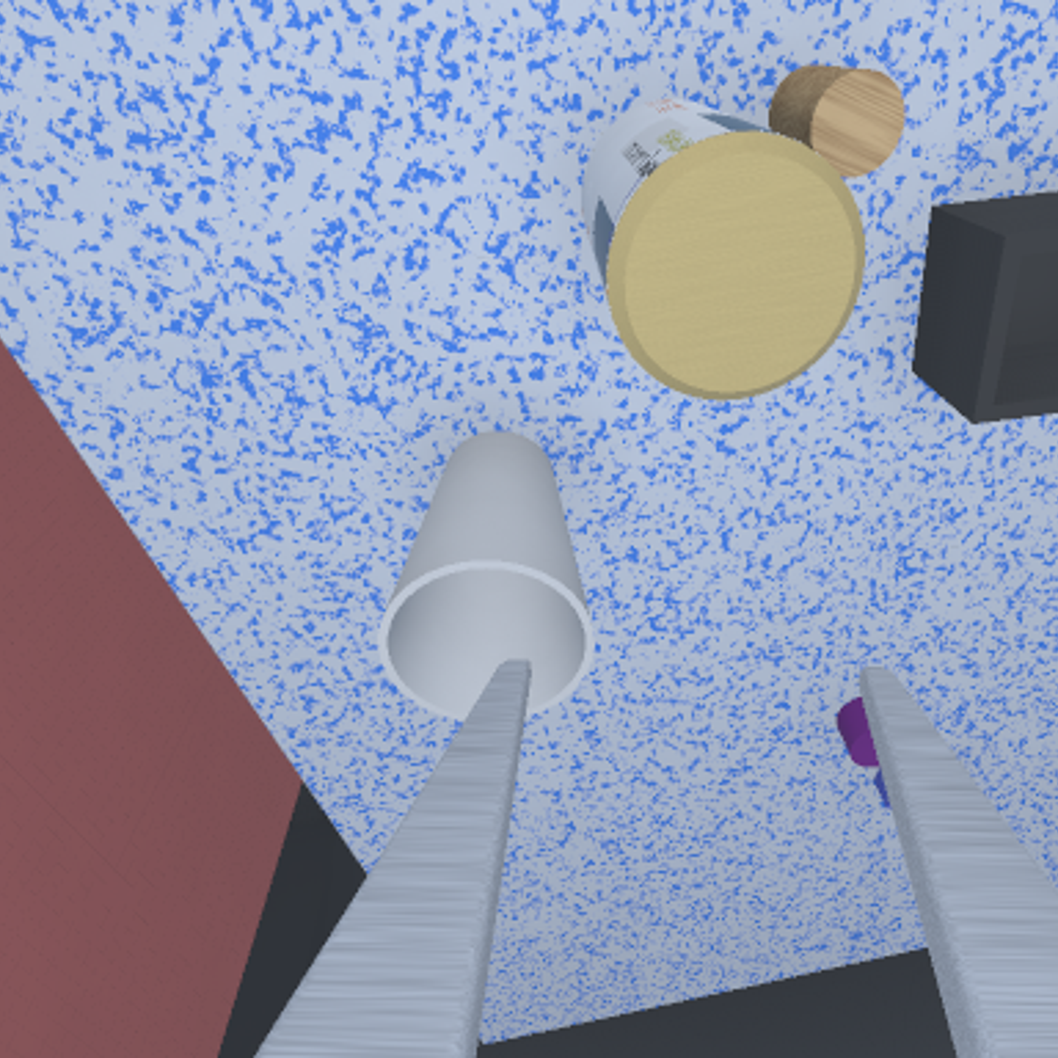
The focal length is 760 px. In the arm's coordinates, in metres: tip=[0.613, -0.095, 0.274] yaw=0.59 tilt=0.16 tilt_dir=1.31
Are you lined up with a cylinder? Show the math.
Cylinder: at (841, 114)
Going straight down, the gripper lands at: (593, 278)
Error right in the picture ≈ 0.074 m
Error up in the picture ≈ 0.062 m
Picture right, in the arm's axes = (cos(yaw), sin(yaw)) = (cos(0.59), sin(0.59)) = (0.831, 0.556)
Picture up, in the arm's axes = (-sin(yaw), cos(yaw)) = (-0.556, 0.831)
Move = error right × picture right + error up × picture up = 0.074 × (0.831, 0.556) + 0.062 × (-0.556, 0.831) = (0.027, 0.093) m
Goal = tip + move = (0.613, -0.095) + (0.027, 0.093) = (0.640, -0.002) m
Distance to move = √(0.027² + 0.093²) = 0.097 m
Lined up (within 0.02 m)? 0.097 ≥ 0.02, so no
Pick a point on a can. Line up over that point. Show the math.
Can: at (720, 249)
Going straight down, the gripper lands at: (593, 278)
Error right in the picture ≈ 0.023 m
Error up in the picture ≈ 0.039 m
Picture right, in the arm's axes = (cos(yaw), sin(yaw)) = (cos(0.59), sin(0.59)) = (0.831, 0.556)
Picture up, in the arm's axes = (-sin(yaw), cos(yaw)) = (-0.556, 0.831)
Move = error right × picture right + error up × picture up = 0.023 × (0.831, 0.556) + 0.039 × (-0.556, 0.831) = (-0.003, 0.045) m
Goal = tip + move = (0.613, -0.095) + (-0.003, 0.045) = (0.610, -0.050) m
Distance to move = √((-0.003)² + 0.045²) = 0.045 m
Already lined up (within 0.02 m)? 0.045 ≥ 0.02, so no
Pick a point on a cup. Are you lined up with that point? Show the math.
Cup: at (489, 607)
Going straight down, the gripper lands at: (593, 278)
Error right in the picture ≈ -0.048 m
Error up in the picture ≈ -0.116 m
Picture right, in the arm's axes = (cos(yaw), sin(yaw)) = (cos(0.59), sin(0.59)) = (0.831, 0.556)
Picture up, in the arm's axes = (-sin(yaw), cos(yaw)) = (-0.556, 0.831)
Move = error right × picture right + error up × picture up = -0.048 × (0.831, 0.556) + (-0.116) × (-0.556, 0.831) = (0.025, -0.123) m
Goal = tip + move = (0.613, -0.095) + (0.025, -0.123) = (0.638, -0.218) m
Distance to move = √(0.025² + (-0.123)²) = 0.126 m
Lined up (within 0.02 m)? 0.126 ≥ 0.02, so no
